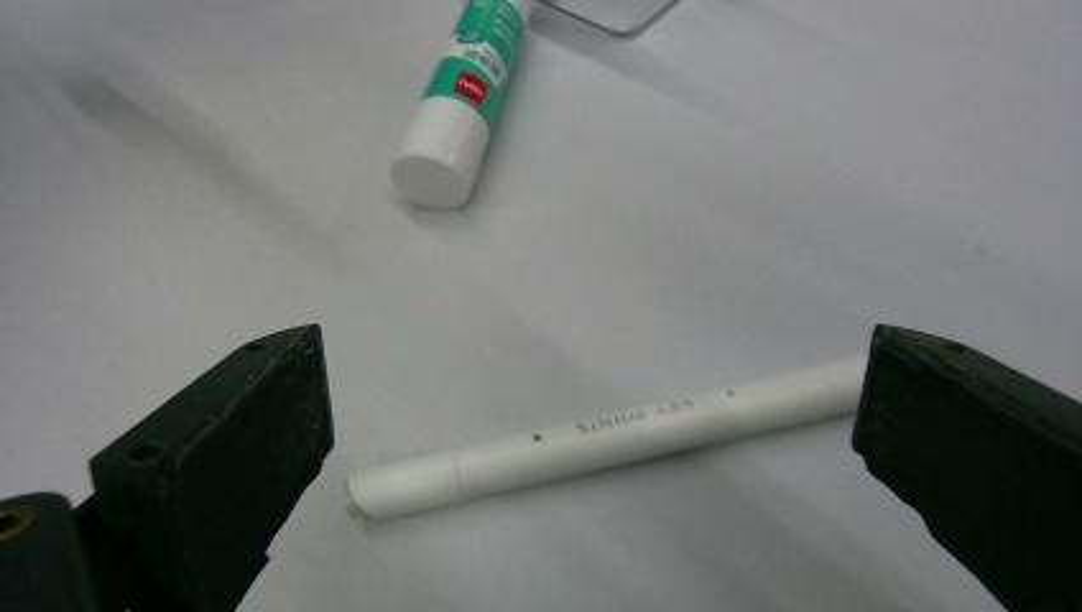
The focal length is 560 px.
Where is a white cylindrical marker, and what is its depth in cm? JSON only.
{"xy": [445, 144], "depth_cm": 16.8}
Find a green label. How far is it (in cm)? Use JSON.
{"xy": [475, 67], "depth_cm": 18.3}
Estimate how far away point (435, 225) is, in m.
0.183
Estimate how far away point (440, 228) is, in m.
0.182
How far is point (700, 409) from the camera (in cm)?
13.7
